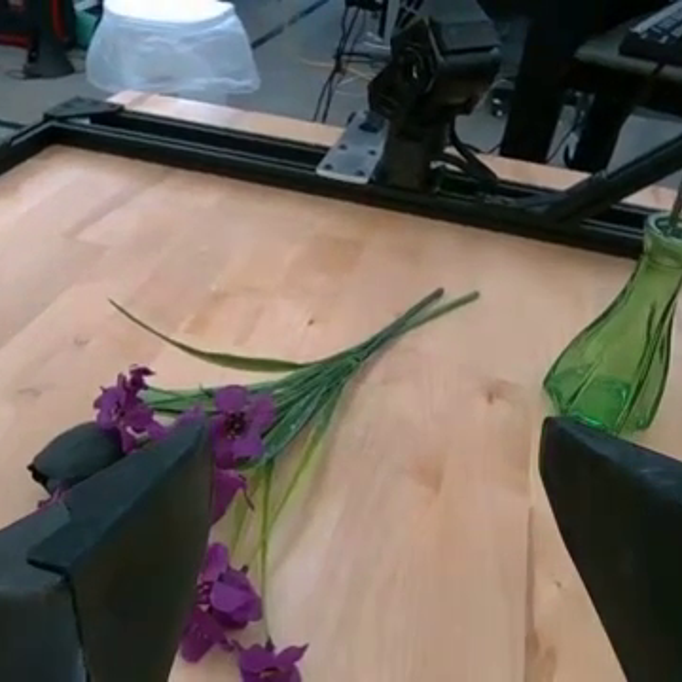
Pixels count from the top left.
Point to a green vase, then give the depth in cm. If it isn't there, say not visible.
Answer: [631, 345], 32.7 centimetres
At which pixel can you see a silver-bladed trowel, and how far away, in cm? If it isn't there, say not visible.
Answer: not visible
